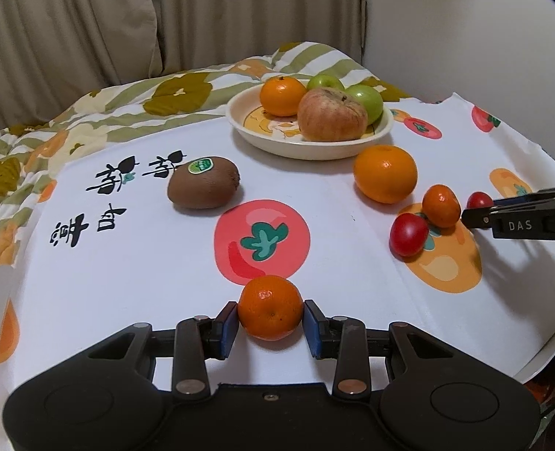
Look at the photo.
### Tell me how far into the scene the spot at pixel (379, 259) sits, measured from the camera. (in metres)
That's 0.200 metres.

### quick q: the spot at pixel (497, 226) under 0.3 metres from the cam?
Yes.

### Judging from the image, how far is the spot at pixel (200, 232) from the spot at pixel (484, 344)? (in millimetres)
They're about 244 millimetres apart.

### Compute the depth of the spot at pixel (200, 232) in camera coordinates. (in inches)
Its depth is about 8.8 inches.

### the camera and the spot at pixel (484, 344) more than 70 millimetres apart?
Yes.

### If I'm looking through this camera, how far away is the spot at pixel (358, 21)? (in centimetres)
Depth: 110.4 centimetres.

